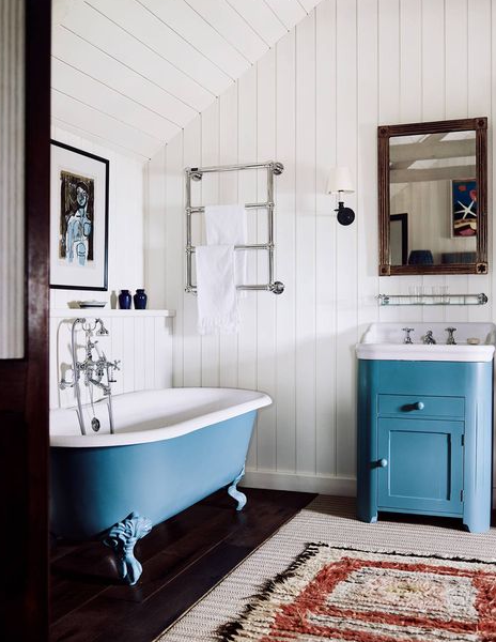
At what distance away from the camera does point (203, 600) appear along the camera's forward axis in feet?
8.03

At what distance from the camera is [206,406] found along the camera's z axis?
381 centimetres

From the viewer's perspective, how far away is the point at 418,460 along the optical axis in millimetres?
3263

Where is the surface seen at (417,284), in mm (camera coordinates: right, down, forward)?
(879, -192, 3700)

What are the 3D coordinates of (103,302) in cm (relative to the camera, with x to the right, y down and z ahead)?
(-73, -10, 363)

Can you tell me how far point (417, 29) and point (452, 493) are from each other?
2354mm

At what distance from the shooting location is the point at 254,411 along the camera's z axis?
350cm

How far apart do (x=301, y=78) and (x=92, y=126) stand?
3.91 ft

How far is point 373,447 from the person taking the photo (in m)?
3.32

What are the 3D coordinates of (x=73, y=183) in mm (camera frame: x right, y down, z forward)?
(-870, -684, 3551)

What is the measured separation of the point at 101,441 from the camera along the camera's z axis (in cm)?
249

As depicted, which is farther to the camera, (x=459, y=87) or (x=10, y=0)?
(x=459, y=87)

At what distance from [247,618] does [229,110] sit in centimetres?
281

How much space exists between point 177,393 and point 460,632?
1996 mm

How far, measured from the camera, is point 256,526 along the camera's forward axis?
3.31 metres

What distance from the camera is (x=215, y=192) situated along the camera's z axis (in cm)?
412

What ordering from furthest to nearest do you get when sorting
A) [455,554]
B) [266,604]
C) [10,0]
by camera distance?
[455,554] > [266,604] > [10,0]

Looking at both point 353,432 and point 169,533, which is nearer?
point 169,533

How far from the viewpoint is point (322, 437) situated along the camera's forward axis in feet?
12.8

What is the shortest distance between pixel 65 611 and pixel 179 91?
264 cm

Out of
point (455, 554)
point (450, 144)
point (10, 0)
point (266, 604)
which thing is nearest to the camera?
point (10, 0)

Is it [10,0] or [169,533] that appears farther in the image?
[169,533]

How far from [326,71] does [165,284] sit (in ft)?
4.97
